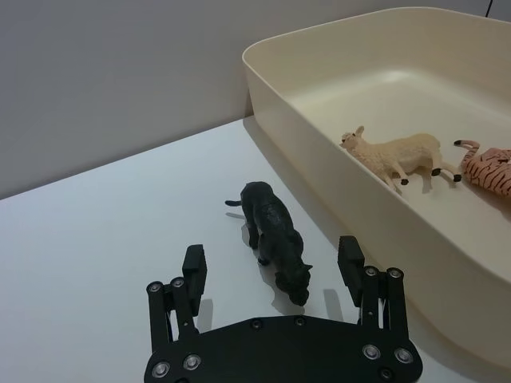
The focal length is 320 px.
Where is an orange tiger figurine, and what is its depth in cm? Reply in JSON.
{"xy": [489, 164], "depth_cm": 23.7}
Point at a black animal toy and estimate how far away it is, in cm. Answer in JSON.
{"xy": [274, 230], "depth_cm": 18.7}
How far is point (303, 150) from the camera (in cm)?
24.4
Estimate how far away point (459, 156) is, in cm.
28.2
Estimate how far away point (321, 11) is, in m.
0.353
